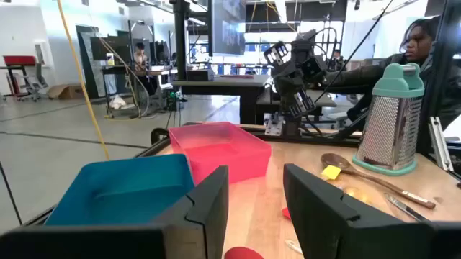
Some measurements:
Query: How far should the end effector advance along its axis to be level with the metal knife? [cm] A rough figure will do.
Result: Counting only the direction the gripper points, the metal knife is ahead of the jaw tips by 23 centimetres.
Query: In this camera frame, is the metal knife above or below where the gripper is pointing, i.e. should it move up or down?
Result: The gripper, to aim squarely at the metal knife, must move in the image down.
Query: How far do the fingertips need to slide left or right to match up with the metal knife? [cm] A rough figure will do.
Result: Lining my fingers up with the metal knife takes a sideways move of 29 centimetres right.
